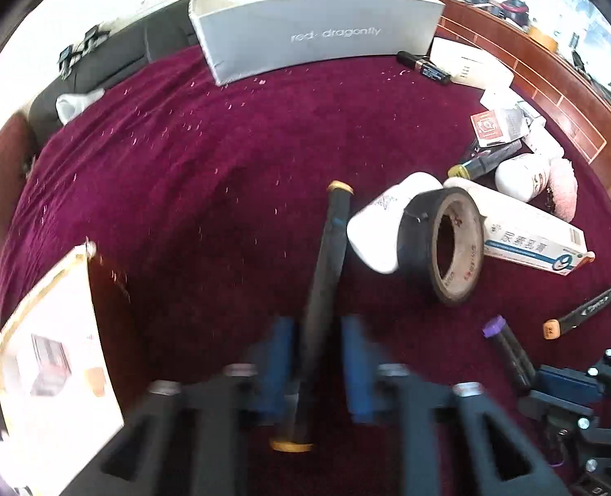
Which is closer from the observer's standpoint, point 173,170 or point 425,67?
point 173,170

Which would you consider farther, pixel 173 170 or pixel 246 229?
pixel 173 170

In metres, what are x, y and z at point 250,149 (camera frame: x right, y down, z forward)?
(-0.042, -0.075, 0.179)

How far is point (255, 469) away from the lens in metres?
0.09

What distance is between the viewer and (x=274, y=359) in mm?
86

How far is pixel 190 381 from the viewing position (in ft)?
0.37

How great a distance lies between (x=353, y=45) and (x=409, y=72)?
0.07 metres

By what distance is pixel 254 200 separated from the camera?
0.518ft

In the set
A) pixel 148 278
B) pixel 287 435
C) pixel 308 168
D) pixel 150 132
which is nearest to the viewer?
pixel 287 435

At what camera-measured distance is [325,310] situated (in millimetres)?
114

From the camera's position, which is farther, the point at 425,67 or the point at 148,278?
the point at 425,67

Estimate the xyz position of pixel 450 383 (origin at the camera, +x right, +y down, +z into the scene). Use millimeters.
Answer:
(77, 71, 103)

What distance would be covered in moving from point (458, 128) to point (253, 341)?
0.791 ft

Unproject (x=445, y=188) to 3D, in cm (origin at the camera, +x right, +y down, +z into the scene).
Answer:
(6.4, -2.8, 10.1)

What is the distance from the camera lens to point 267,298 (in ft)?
0.43

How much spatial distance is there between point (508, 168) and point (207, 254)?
0.21 metres

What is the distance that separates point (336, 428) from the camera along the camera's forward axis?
100mm

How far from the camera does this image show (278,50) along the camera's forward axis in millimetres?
208

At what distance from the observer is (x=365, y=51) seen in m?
0.23

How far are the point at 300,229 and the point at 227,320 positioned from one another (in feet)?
0.22

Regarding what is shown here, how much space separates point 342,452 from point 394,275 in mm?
100

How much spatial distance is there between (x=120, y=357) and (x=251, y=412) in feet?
0.27

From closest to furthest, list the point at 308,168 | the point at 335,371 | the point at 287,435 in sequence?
the point at 287,435
the point at 335,371
the point at 308,168
